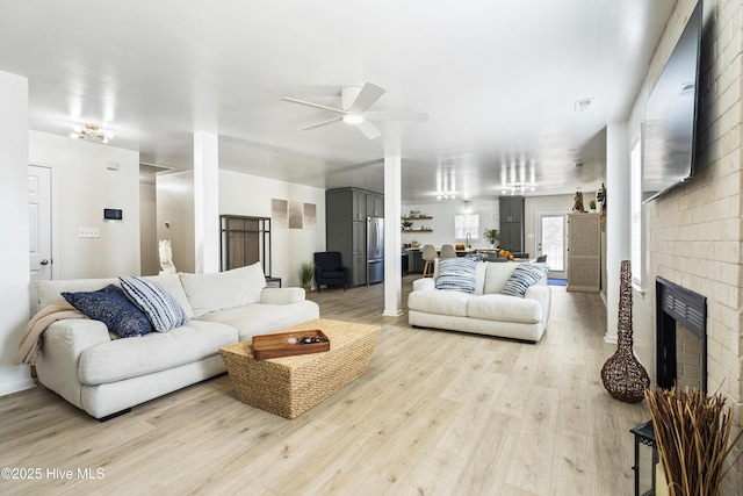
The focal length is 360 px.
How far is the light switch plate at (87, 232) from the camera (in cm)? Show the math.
Edges: (78, 232), (100, 232)
Real size ~ 28.6 cm
Size in pixels = 100 - 78 = 22 px
Depth = focal length * real size / size in pixels = 360 * 28.6 / 22 = 468.0 cm
